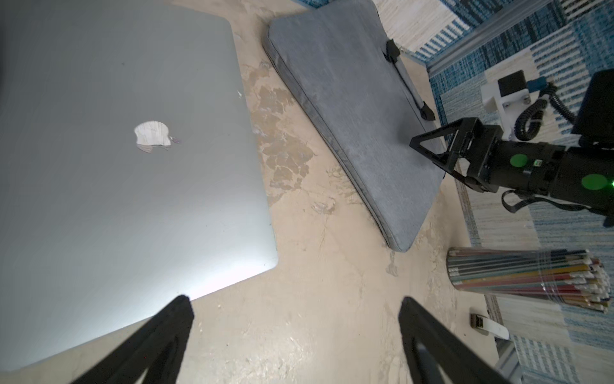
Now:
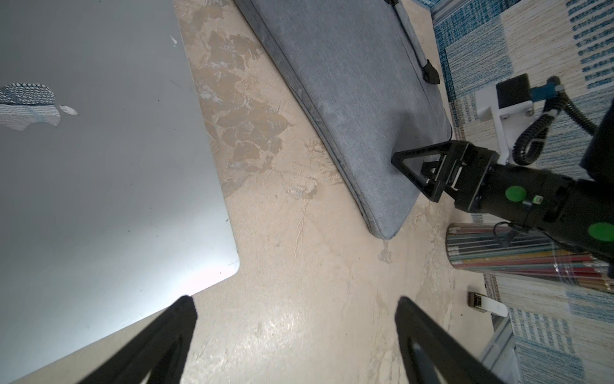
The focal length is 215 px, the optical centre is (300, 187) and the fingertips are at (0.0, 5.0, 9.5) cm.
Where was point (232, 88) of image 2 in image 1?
[274, 126]
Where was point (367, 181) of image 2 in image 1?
[385, 205]
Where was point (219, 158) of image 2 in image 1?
[264, 177]
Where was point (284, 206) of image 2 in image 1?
[310, 219]
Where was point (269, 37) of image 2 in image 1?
[300, 91]
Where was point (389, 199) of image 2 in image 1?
[402, 218]
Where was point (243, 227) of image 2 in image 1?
[279, 232]
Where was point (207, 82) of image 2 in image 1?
[257, 121]
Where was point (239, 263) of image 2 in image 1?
[277, 259]
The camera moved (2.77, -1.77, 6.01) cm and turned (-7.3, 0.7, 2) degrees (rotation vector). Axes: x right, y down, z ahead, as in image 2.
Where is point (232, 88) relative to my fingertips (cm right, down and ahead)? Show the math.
In image 1: (274, 126)
Lens distortion: small
With the camera's turn undone = (274, 126) rotated by (7.3, -0.7, -2) degrees = (267, 96)
Shift in x = 267 - 232 = 35 px
Pixels from centre = 267 - 300 = -33 px
Depth = (focal length · move right - pixels from centre · move ahead) / shift = (215 · 2.77 - (-33) · 6.01) / 35 = (595.55 - (-198.33)) / 35 = 793.88 / 35 = 22.7 cm
Right of the camera ≈ -7.2 cm
Down from the camera ≈ -9.9 cm
From the fingertips = (right, down, depth) - fingertips = (-7.2, -9.9, 22.7) - (0.0, 5.0, 9.5) = (-7.2, -14.9, 13.2) cm
Would closing now pinch that exact spot? no
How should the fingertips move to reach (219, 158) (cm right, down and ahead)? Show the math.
In image 1: (264, 177)
Lens distortion: small
With the camera's turn undone = (264, 177) rotated by (7.3, -0.7, -2) degrees = (260, 151)
Shift in x = 260 - 219 = 41 px
Pixels from centre = 260 - 300 = -40 px
Depth = (focal length · move right - pixels from centre · move ahead) / shift = (215 · 2.77 - (-40) · 6.01) / 41 = (595.55 - (-240.4)) / 41 = 835.95 / 41 = 20.4 cm
Right of the camera ≈ -7.6 cm
Down from the camera ≈ -2.6 cm
From the fingertips = (right, down, depth) - fingertips = (-7.6, -2.6, 20.4) - (0.0, 5.0, 9.5) = (-7.6, -7.6, 10.9) cm
Would closing now pinch that exact spot? no
